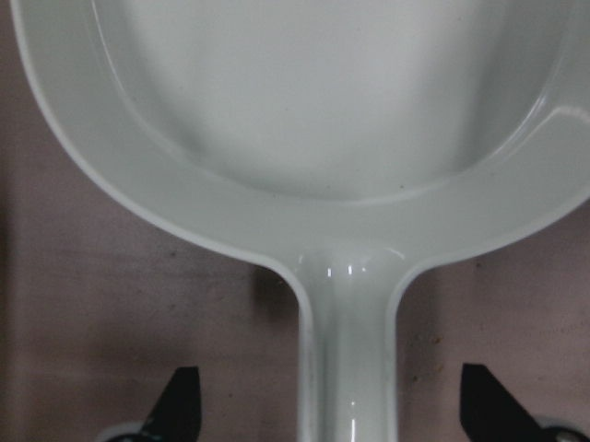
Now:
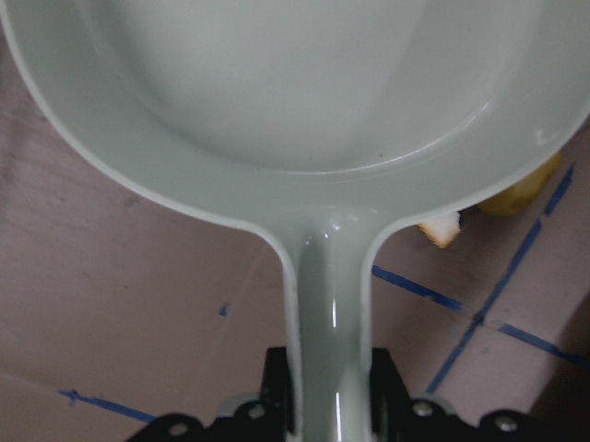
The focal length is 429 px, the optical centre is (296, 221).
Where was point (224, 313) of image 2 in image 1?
out of view
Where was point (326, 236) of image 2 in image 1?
moved
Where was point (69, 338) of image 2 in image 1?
out of view
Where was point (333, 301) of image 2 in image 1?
moved
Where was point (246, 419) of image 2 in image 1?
on the gripper
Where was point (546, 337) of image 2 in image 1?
out of view
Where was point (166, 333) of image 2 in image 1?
out of view
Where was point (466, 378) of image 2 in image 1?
out of view
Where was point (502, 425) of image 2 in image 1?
on the gripper
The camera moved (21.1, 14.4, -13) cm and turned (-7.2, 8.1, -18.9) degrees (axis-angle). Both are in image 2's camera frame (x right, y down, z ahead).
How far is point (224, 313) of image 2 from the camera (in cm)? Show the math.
Same point in image 1: out of view, so can't triangulate
Depth ≈ 41.1 cm
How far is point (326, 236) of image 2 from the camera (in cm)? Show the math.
Same point in image 1: it moved, so can't triangulate
Depth ≈ 15.7 cm
